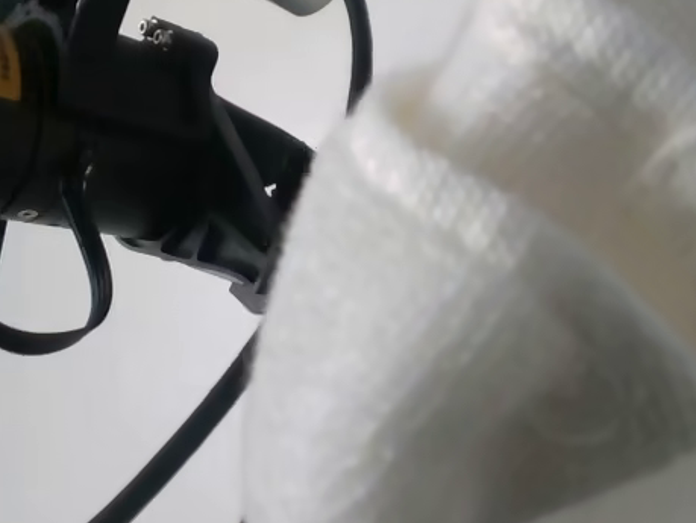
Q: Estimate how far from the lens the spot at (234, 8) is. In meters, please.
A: About 0.431 m.
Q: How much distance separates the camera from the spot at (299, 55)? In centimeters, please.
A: About 39.6 cm.
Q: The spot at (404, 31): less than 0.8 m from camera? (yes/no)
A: Yes
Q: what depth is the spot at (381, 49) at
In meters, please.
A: Around 0.363 m.
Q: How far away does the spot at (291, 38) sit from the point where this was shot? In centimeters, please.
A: Its depth is about 40.0 cm.
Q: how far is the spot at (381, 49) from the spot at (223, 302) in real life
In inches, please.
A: About 5.3 in.
